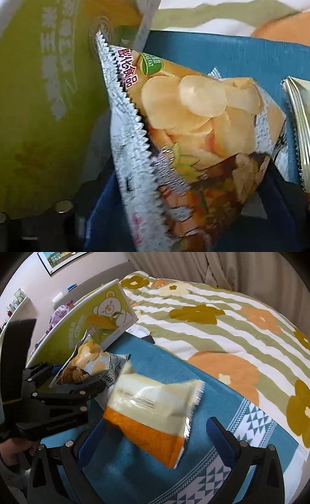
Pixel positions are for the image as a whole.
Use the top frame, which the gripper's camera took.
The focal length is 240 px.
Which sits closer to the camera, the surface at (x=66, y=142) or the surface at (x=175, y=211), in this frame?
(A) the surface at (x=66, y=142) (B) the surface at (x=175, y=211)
B

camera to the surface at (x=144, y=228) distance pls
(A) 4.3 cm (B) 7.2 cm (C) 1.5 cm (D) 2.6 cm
B

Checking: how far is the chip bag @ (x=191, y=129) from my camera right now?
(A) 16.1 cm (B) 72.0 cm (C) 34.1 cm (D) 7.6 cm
D

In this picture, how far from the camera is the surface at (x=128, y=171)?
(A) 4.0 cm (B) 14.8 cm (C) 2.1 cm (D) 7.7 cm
D

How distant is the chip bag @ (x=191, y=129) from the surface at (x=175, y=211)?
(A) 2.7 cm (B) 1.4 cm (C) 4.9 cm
A

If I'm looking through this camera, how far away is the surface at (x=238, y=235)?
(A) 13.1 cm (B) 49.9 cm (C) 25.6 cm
A

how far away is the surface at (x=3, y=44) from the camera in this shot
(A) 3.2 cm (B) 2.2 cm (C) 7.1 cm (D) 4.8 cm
C

